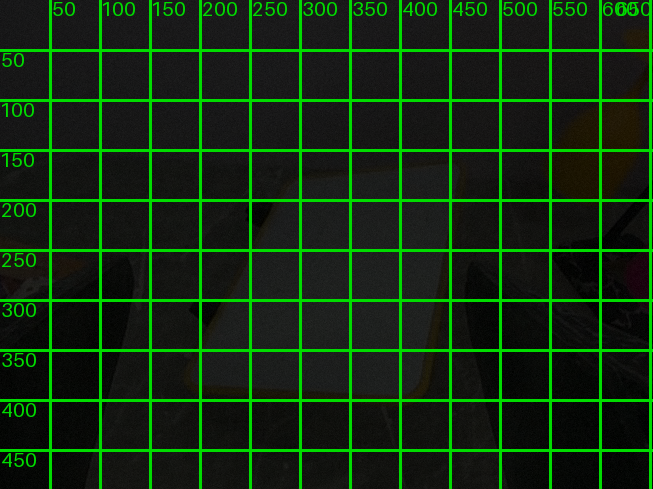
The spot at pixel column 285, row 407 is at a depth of 552 mm.
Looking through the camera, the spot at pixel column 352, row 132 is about 750 mm away.
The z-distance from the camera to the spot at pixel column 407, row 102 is 730 mm.
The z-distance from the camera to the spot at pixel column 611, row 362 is 88 mm.
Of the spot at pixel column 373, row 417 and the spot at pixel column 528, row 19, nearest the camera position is the spot at pixel column 373, row 417.
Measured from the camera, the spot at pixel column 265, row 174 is 752 mm away.
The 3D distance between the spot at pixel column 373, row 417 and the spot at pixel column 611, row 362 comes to 500 mm.
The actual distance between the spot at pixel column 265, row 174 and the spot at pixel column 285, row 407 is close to 310 mm.
